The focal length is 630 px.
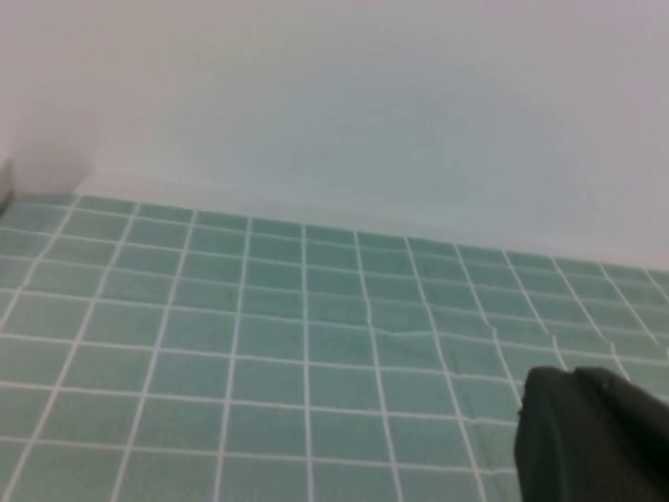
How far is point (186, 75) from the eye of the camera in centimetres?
52.5

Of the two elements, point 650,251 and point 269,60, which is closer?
point 269,60

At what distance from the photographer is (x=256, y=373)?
39.5 cm

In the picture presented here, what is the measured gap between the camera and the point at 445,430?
0.382 m

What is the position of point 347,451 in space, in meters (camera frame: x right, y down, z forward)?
(0.011, 0.107, 0.353)

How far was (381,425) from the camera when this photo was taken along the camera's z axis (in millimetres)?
375

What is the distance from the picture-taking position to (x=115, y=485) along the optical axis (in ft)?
1.012

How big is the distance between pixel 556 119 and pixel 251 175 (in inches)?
10.92

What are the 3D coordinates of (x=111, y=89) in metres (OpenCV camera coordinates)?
(-0.180, -0.141, 0.529)

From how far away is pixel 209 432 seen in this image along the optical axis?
34.7cm

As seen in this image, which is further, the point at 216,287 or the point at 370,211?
the point at 370,211

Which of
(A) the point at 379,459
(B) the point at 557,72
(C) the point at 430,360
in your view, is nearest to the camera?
(A) the point at 379,459

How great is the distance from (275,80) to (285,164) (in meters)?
0.080

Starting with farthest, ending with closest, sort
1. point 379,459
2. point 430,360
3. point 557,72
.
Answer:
point 557,72
point 430,360
point 379,459

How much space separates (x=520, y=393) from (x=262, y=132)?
304 millimetres

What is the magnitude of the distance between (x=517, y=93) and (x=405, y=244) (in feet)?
0.533

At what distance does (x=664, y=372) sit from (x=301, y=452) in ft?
1.002

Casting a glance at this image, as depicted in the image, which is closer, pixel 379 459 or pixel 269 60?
pixel 379 459

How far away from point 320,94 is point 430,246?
173 millimetres

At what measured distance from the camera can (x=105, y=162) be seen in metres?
0.571

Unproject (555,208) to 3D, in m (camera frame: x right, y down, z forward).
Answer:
(0.220, -0.049, 0.617)

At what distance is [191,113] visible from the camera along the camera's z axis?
54.5 cm

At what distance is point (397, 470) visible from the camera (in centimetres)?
34.9
